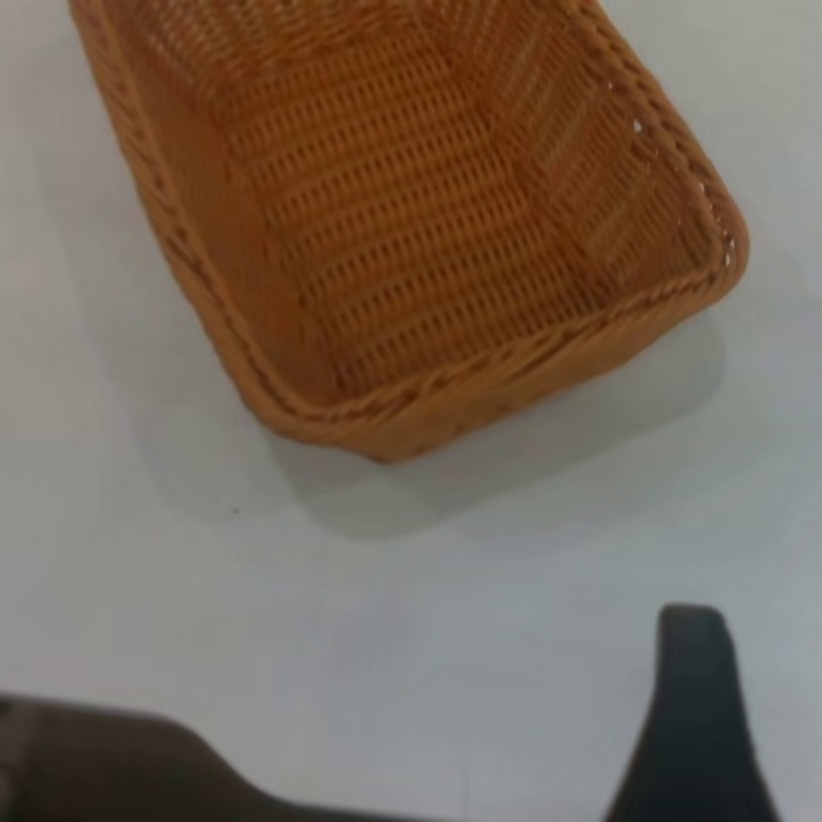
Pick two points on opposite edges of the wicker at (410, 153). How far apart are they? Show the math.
Actual size ≈ 20.4 cm
Edge pixels: (170, 260), (633, 54)
Apparent size = √((633 - 170)² + (260 - 54)²) = 507 px
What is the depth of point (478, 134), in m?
0.512
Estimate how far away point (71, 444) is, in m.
0.443
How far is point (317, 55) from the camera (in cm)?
52.2
